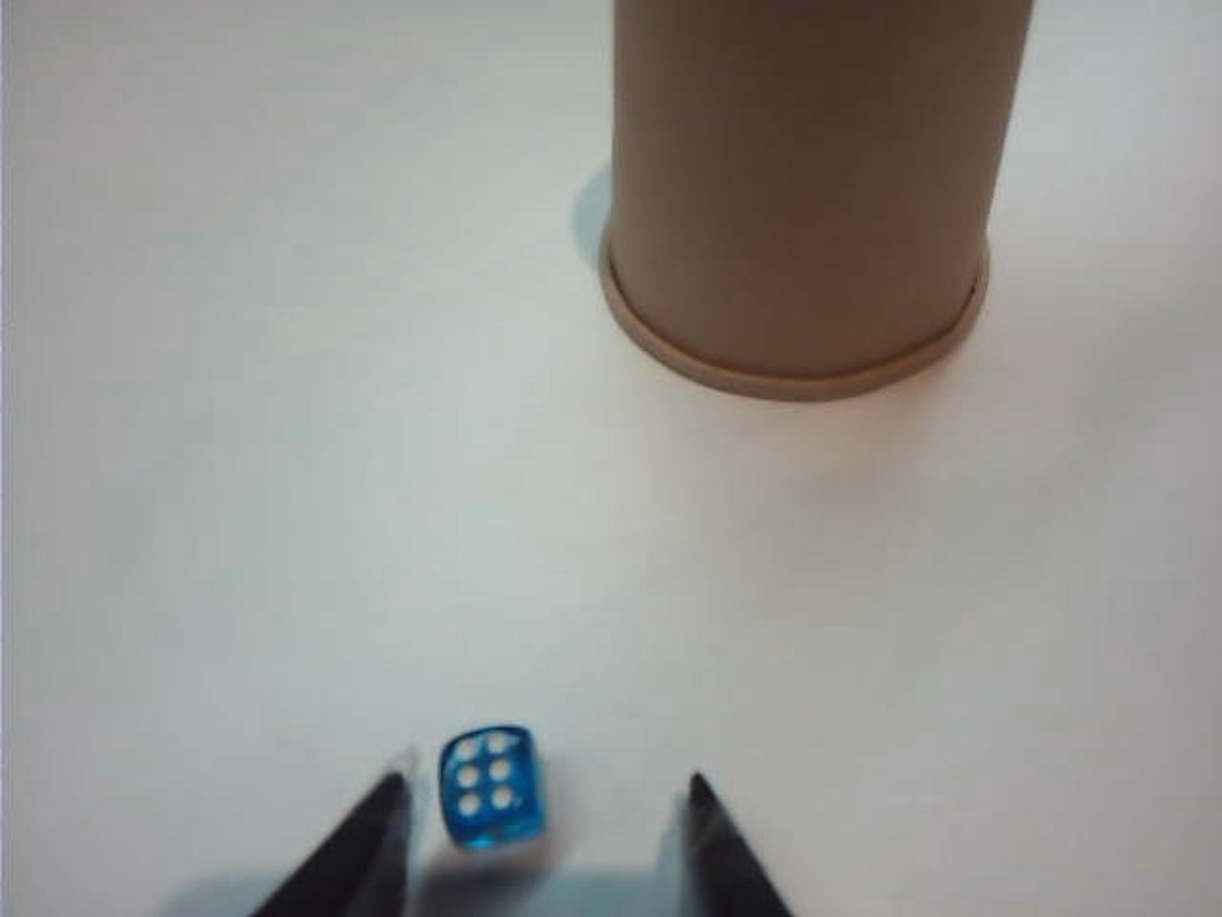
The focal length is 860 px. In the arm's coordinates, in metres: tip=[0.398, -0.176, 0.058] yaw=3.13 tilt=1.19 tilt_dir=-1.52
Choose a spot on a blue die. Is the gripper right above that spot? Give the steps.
Blue die: pixel (489, 778)
Spot straight below the gripper: (574, 854)
Error right in the image ≈ -0.008 m
Error up in the image ≈ 0.005 m
Image right, in the arm's axes = (cos(yaw), sin(yaw)) = (cos(3.13), sin(3.13)) = (-1.000, 0.012)
Image up, in the arm's axes = (-sin(yaw), cos(yaw)) = (-0.012, -1.000)
Move = error right × image right + error up × image up = -0.008 × (-1.000, 0.012) + 0.005 × (-0.012, -1.000) = (0.008, -0.005) m
New position = tip + move = (0.398, -0.176) + (0.008, -0.005) = (0.406, -0.181) m
Distance to move = √(0.008² + (-0.005)²) = 0.009 m
Lined up (within 0.02 m)? 0.009 < 0.02, so yes
